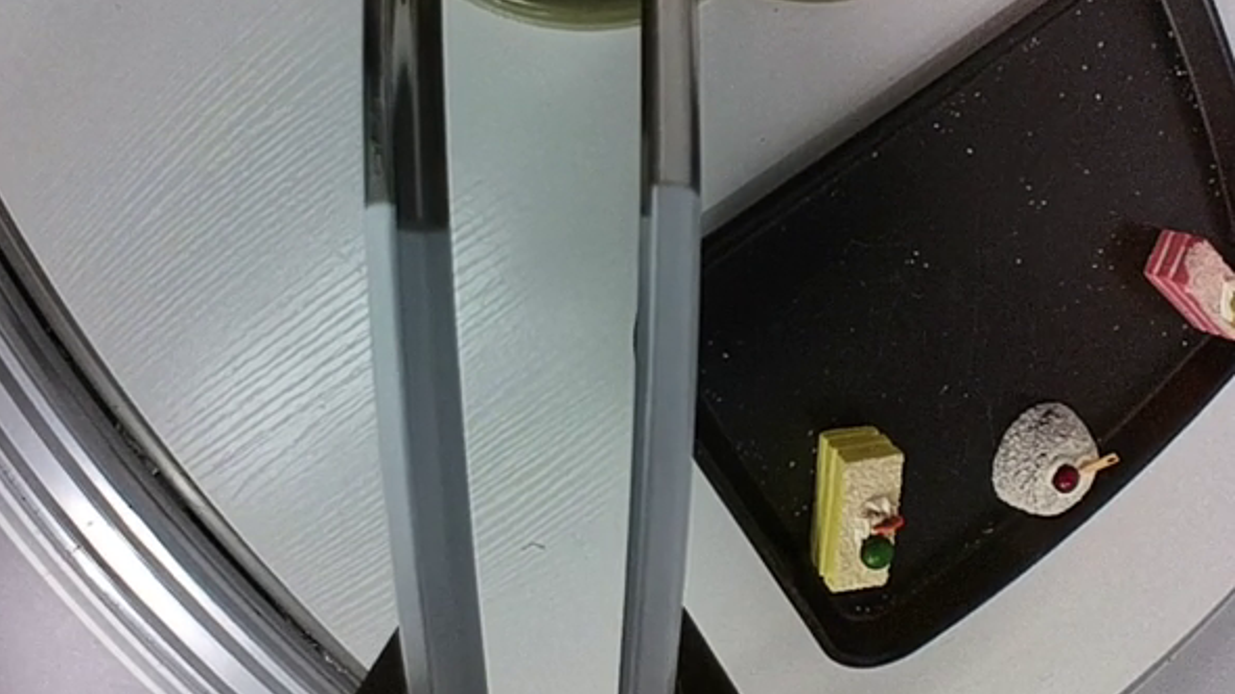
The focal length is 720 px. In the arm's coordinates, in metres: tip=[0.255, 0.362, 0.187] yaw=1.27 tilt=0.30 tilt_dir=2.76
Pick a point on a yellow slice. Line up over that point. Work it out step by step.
Yellow slice: at (853, 502)
Going straight down, the gripper lands at: (534, 327)
Gap right in the image ≈ 0.126 m
Gap up in the image ≈ -0.070 m
Image right, in the arm's axes = (cos(yaw), sin(yaw)) = (cos(1.27), sin(1.27)) = (0.296, 0.955)
Image up, in the arm's axes = (-sin(yaw), cos(yaw)) = (-0.955, 0.296)
Move = gap right · image right + gap up · image up = 0.126 · (0.296, 0.955) + (-0.070) · (-0.955, 0.296) = (0.104, 0.100) m
Target = tip + move = (0.255, 0.362) + (0.104, 0.100) = (0.359, 0.462) m
Distance to move = √(0.104² + 0.100²) = 0.144 m
Lined up before the move (within 0.02 m)? 0.144 ≥ 0.02, so no
